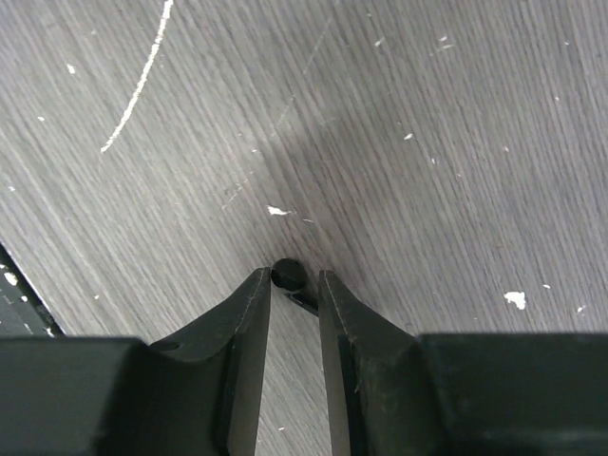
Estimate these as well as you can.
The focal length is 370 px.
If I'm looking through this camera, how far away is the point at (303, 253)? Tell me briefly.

It's about 15.4 centimeters away.

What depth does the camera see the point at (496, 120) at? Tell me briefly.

Approximately 13.5 centimeters.

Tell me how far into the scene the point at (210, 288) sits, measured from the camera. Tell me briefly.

Somewhere near 16.0 centimeters.

